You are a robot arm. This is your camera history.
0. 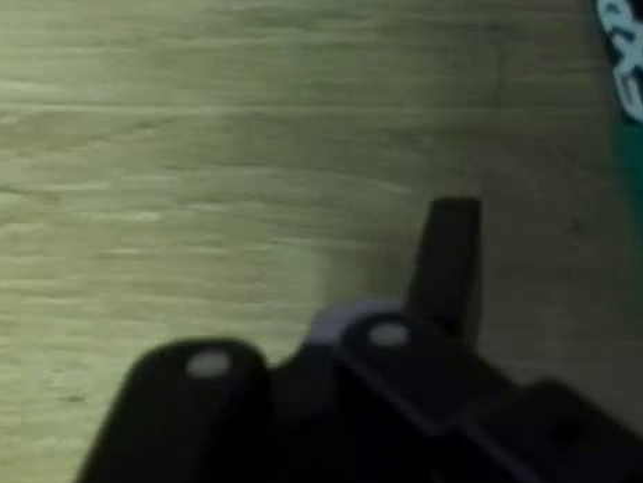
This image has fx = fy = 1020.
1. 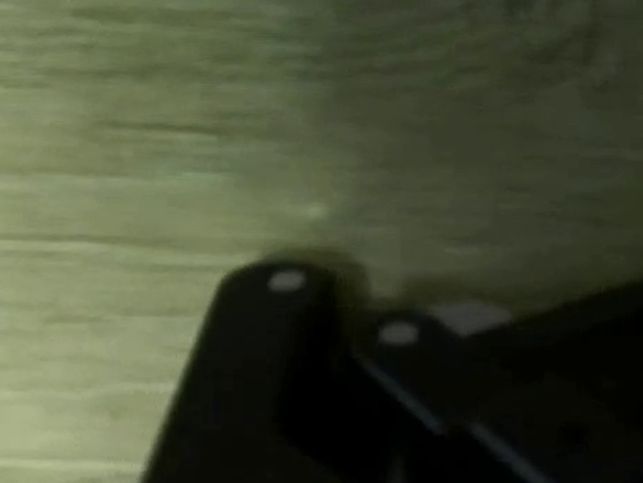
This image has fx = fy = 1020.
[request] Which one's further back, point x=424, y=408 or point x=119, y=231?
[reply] point x=119, y=231
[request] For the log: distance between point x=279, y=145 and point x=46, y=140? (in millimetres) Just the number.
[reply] 30
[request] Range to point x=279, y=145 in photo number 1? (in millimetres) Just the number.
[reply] 137
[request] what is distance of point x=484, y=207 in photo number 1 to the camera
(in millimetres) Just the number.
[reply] 135
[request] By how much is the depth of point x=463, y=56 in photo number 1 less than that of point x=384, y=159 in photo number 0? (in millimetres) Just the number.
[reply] 67
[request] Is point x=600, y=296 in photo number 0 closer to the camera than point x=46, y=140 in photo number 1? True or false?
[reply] False.
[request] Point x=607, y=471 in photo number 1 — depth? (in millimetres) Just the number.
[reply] 89
